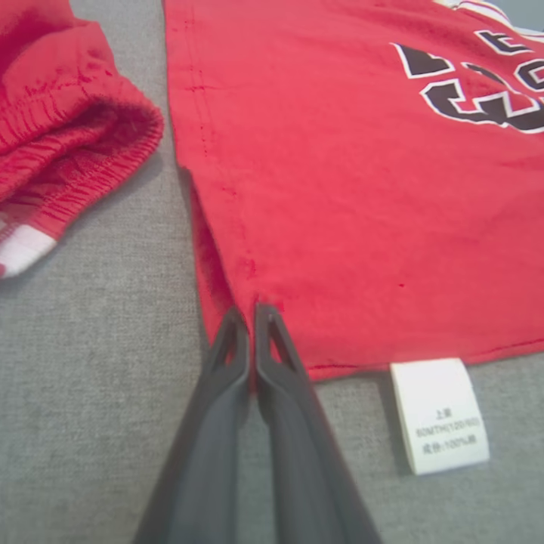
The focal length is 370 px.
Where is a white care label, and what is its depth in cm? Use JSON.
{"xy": [440, 414], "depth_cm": 10.9}
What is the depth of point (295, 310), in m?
0.123
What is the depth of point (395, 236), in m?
0.148
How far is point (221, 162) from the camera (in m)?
0.155
